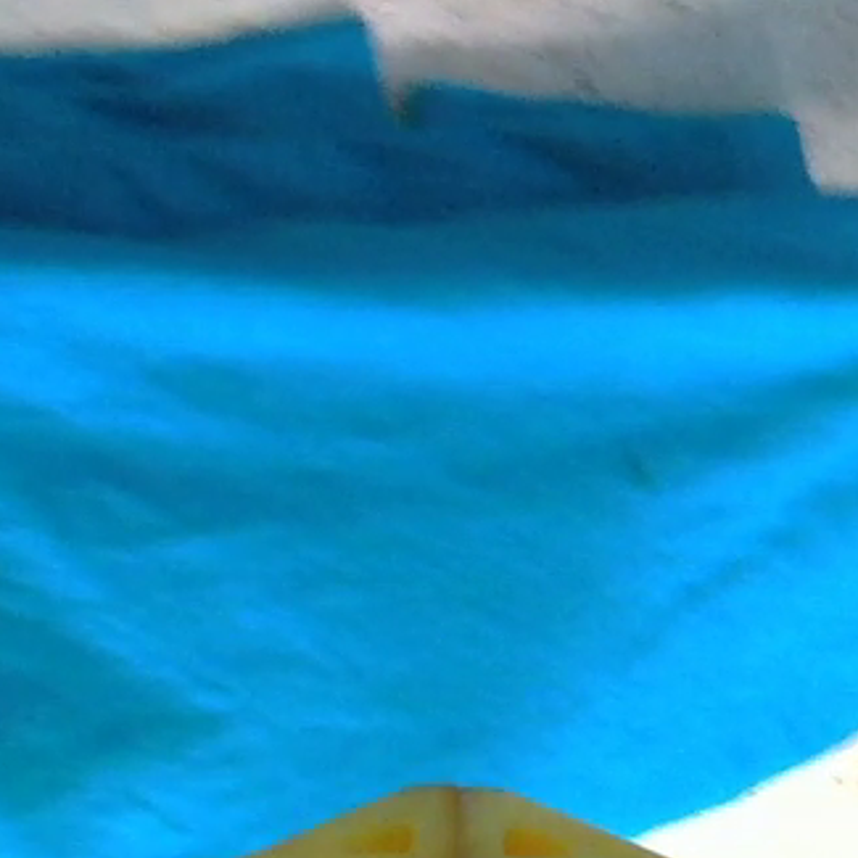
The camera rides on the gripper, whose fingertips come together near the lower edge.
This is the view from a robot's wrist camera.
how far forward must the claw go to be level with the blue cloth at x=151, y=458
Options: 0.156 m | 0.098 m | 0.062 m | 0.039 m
0.062 m

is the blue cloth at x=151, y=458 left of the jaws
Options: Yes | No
Yes

